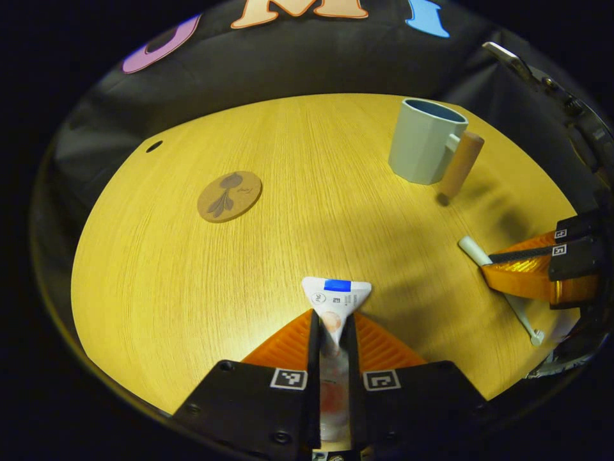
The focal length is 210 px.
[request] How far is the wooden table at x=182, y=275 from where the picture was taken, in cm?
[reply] 17.4cm, roughly.
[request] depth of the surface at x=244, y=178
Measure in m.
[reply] It's roughly 0.241m from the lens.
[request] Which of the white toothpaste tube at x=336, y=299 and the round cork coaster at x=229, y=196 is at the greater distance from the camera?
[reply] My answer is the round cork coaster.
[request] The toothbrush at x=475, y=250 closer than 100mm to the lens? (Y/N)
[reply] N
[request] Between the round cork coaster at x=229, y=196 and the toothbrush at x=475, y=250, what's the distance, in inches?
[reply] Just about 10.5in.
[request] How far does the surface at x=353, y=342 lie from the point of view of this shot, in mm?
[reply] Somewhere near 97mm.
